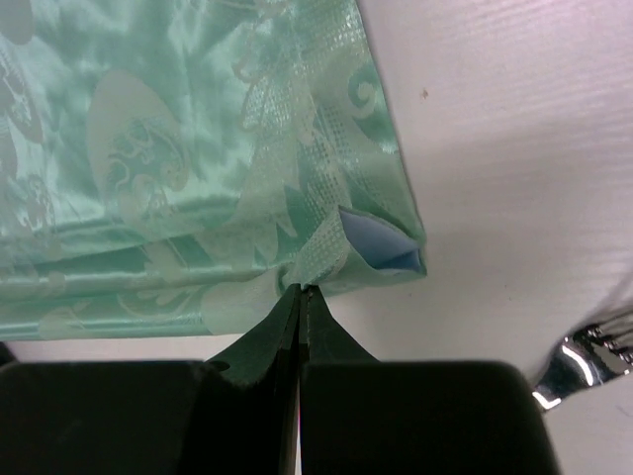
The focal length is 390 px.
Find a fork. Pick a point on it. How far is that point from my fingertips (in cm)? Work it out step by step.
Where the fingertips would meet: pixel (304, 291), depth: about 14.9 cm
Fork: pixel (594, 355), depth: about 15.2 cm
Ahead = object depth - fingertip depth = 15.2 - 14.9 = 0.3 cm
Right of the fingertips: about 11.4 cm
Down from the fingertips: about 2.6 cm
Total distance = sqrt(ahead^2 + right^2 + down^2) = sqrt(0.3^2 + 11.4^2 + 2.6^2) = 11.7 cm
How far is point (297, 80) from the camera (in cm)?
16.7
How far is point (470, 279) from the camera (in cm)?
16.4
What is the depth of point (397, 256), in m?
0.168
